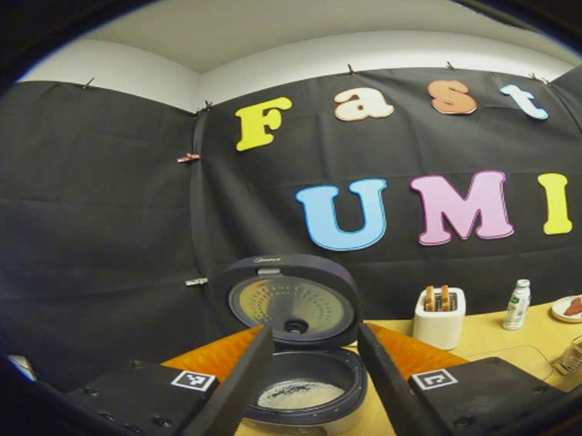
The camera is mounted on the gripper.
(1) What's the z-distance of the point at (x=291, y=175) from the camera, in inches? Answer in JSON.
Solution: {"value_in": 38.4}
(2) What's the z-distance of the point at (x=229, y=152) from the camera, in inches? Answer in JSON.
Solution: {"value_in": 44.7}
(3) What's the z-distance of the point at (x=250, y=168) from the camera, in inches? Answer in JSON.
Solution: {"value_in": 42.1}
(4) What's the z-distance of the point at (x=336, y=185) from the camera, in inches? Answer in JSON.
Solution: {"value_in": 35.1}
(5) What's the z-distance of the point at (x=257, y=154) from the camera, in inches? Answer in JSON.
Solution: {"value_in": 41.6}
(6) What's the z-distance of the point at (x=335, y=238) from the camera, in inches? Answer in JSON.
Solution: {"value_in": 35.0}
